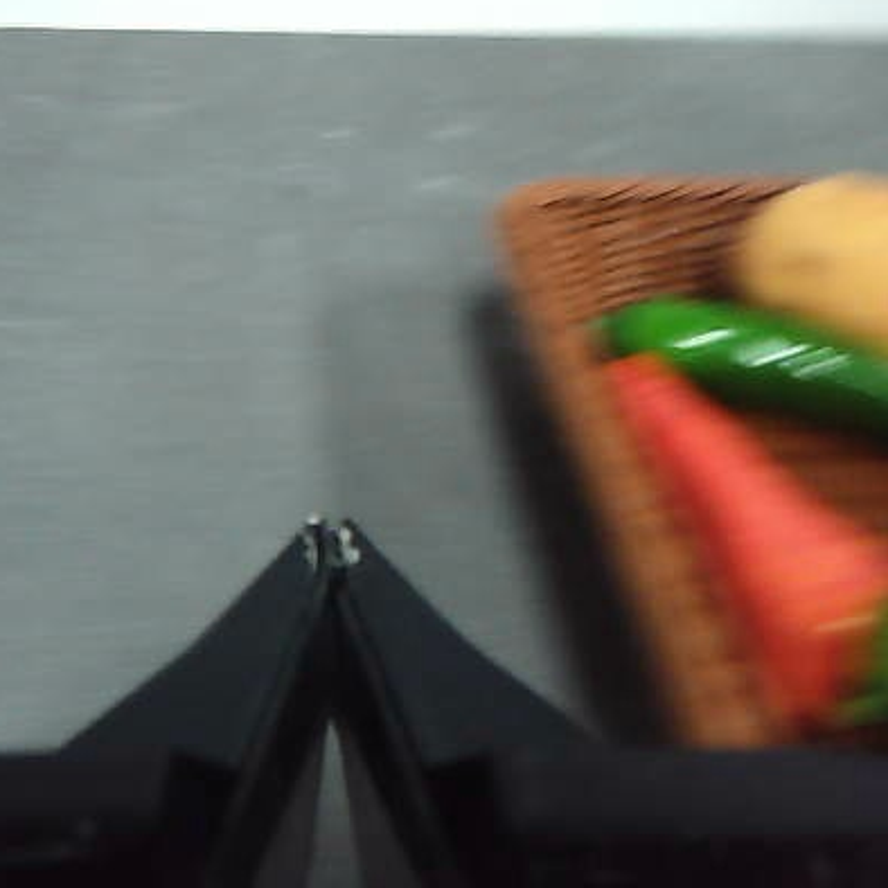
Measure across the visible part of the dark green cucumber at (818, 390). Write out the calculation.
Actual size: about 2.8 cm
Edge pixels: (809, 421), (835, 337)
Size in pixels = sqrt((835 - 809)^2 + (421 - 337)^2) = 88 px
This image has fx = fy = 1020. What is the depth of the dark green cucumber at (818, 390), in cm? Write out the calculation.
Distance = focal length * actual size / size in pixels = 1020 * 2.8 / 88 = 32.5 cm
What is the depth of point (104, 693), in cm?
25.4
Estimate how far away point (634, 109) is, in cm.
62.8
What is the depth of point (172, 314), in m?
0.41
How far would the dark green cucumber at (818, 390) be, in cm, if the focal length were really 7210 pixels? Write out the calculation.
Distance = focal length * actual size / size in pixels = 7210 * 2.8 / 88 = 229.4 cm
